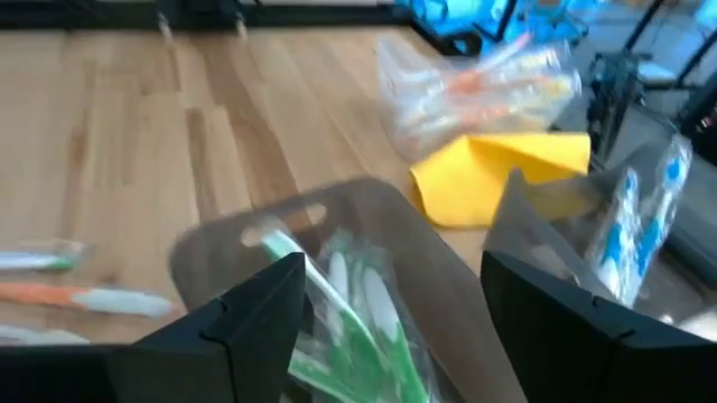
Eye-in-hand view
Give the depth of the orange-and-white brush at (101, 300) relative to the camera. I need it in cm. Round it. Don't use digits.
Answer:
twenty-three centimetres
How far is the yellow cloth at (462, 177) beyond where the jaws currently end, along the gripper axis, in cm? Round it. Don't use digits.
Answer:
twenty-four centimetres
I'm aiming for the yellow cloth: left or right from here?
Answer:
right
Operator question: is the orange-and-white brush at (101, 300) to the gripper's left in this view? (Y/N)
Answer:
Y
How much higher or lower than the tool line is the orange-and-white brush at (101, 300), as seen by the wrist camera, in cm? Round it. Don't use digits.
Answer:
down: nine centimetres
